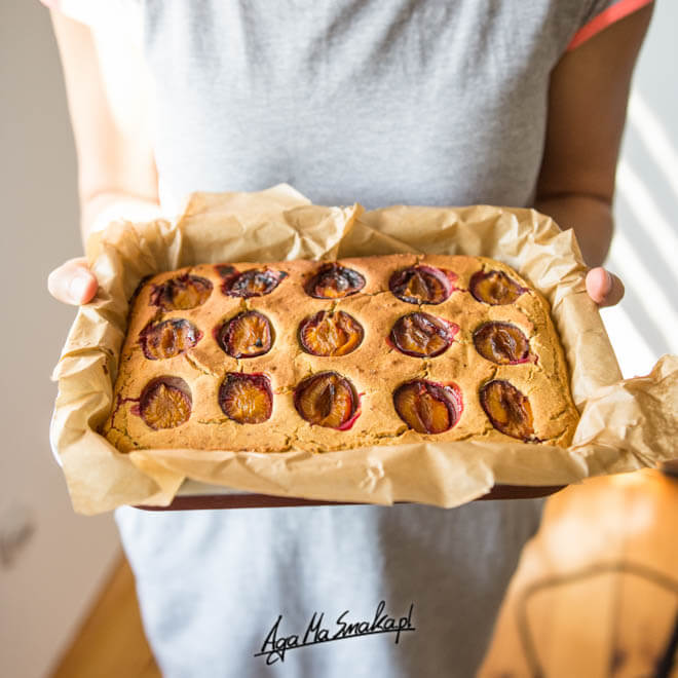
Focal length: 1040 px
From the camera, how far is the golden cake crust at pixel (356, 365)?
61.5 centimeters
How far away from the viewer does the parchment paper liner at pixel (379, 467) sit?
54.0 centimeters
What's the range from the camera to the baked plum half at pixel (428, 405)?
60.5 centimeters
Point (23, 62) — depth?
84.9 centimeters
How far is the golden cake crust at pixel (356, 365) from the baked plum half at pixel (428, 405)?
4.9 centimeters
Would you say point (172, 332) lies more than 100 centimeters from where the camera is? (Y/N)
N
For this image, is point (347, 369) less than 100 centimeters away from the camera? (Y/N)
Y
